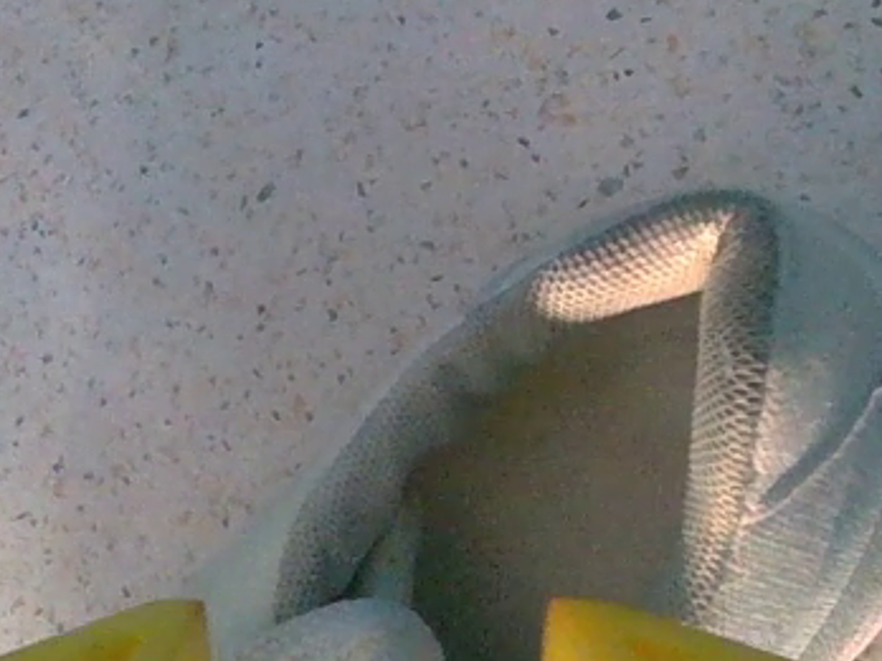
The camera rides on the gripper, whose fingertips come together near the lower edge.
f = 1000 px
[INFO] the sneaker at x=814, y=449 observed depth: 11.1 cm
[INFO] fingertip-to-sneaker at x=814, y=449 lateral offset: 5.0 cm right
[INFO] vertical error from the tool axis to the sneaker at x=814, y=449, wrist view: 0.6 cm up
